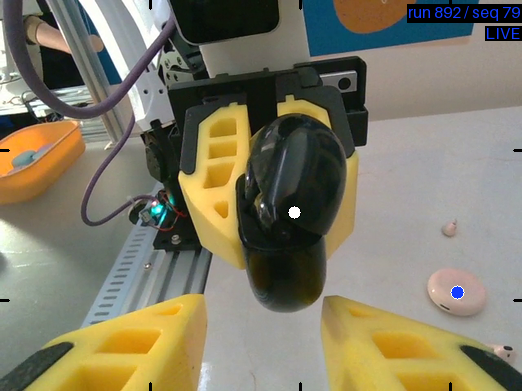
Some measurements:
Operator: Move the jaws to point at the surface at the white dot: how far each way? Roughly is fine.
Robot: right by 0.01 m and up by 0.04 m
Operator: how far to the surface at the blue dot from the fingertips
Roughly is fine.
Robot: approximately 0.29 m
